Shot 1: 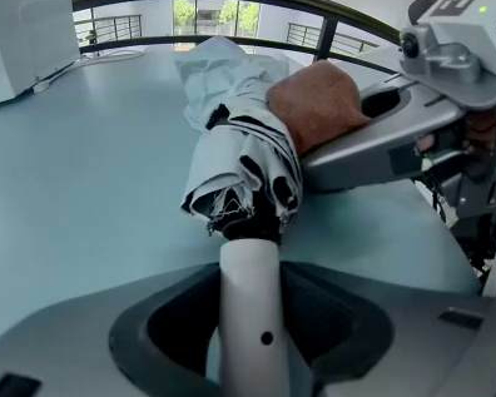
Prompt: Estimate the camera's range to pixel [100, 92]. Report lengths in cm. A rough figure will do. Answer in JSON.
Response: {"estimate_cm": 27}

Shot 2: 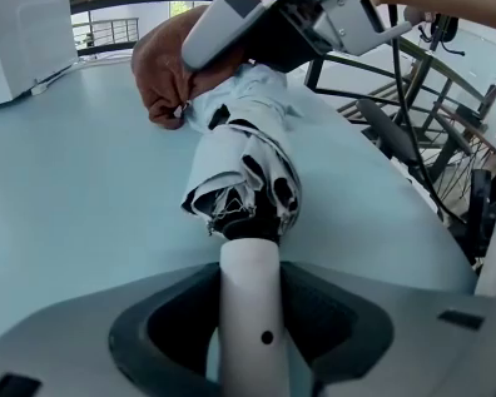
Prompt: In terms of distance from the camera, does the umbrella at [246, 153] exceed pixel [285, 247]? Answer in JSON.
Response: {"estimate": false}

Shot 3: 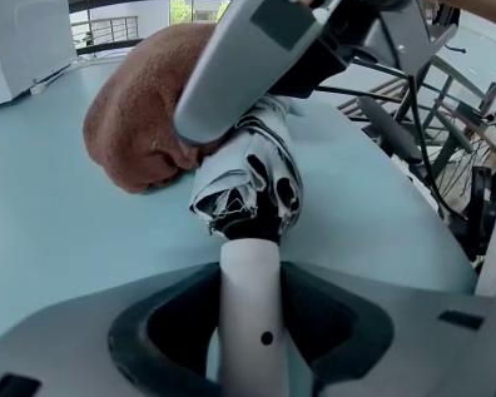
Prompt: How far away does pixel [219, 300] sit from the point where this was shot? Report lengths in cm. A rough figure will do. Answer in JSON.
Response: {"estimate_cm": 9}

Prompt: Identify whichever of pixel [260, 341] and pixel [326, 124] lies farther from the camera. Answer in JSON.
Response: {"estimate": "pixel [326, 124]"}

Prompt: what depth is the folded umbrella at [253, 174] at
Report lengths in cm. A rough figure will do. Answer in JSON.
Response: {"estimate_cm": 9}

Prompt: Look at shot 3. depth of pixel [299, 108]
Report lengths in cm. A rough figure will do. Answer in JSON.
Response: {"estimate_cm": 29}

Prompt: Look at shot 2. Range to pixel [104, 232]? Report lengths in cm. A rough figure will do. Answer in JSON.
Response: {"estimate_cm": 12}

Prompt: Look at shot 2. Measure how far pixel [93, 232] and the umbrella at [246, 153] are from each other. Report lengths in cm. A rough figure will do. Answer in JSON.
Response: {"estimate_cm": 13}

